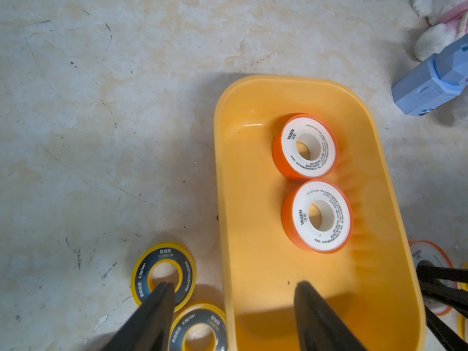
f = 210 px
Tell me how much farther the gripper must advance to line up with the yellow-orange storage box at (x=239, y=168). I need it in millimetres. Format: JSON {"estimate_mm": 144}
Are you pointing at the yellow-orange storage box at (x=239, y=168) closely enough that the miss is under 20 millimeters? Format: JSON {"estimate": true}
